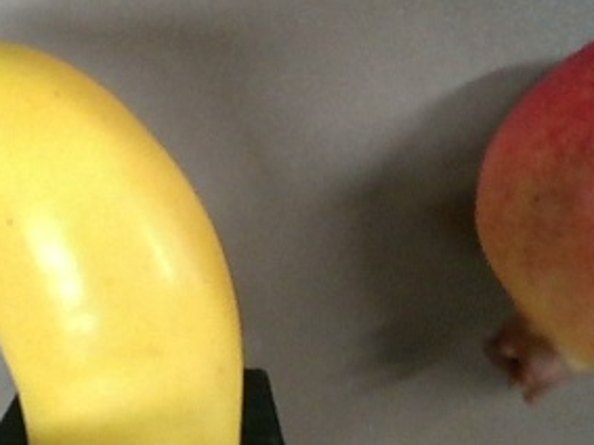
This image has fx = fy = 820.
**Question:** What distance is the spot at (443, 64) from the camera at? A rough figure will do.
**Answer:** 21 cm

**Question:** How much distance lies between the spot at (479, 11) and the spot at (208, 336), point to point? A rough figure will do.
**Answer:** 12 cm

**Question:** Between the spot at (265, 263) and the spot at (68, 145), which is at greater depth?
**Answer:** the spot at (265, 263)

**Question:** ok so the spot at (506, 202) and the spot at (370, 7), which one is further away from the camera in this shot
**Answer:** the spot at (370, 7)

